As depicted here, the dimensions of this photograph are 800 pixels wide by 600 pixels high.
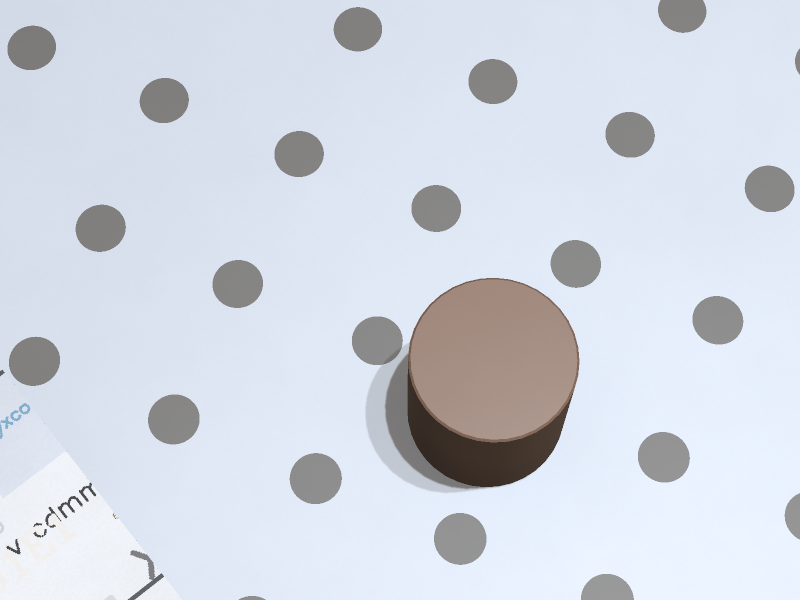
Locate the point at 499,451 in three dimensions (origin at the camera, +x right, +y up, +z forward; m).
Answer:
(0.028, -0.042, 0.579)

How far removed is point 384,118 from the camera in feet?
2.163

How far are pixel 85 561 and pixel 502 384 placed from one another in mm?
140

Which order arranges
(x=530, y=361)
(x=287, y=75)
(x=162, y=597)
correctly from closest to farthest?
(x=530, y=361), (x=162, y=597), (x=287, y=75)

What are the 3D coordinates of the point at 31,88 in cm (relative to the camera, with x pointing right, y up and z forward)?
(-11.8, 6.8, 66.3)

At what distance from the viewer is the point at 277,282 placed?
64.2cm

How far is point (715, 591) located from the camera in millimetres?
613

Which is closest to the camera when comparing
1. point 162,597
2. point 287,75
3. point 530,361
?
point 530,361

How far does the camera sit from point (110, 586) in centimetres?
61.3

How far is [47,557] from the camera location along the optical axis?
616 mm

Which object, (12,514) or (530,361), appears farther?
(12,514)

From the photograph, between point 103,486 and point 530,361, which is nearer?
point 530,361

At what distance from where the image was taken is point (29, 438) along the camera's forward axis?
0.627 m

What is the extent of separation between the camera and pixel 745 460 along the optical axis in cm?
62.5

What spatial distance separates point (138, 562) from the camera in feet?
2.019

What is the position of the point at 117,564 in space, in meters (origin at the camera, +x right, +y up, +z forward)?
(-0.084, -0.079, 0.615)

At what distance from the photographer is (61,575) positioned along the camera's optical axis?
2.015 feet

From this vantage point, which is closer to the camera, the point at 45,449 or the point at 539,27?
the point at 45,449

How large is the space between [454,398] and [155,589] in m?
0.113

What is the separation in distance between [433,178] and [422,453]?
0.295 feet

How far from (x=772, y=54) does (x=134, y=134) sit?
0.206 meters

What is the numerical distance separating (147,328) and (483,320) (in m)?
0.117

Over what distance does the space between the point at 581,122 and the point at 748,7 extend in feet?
0.225
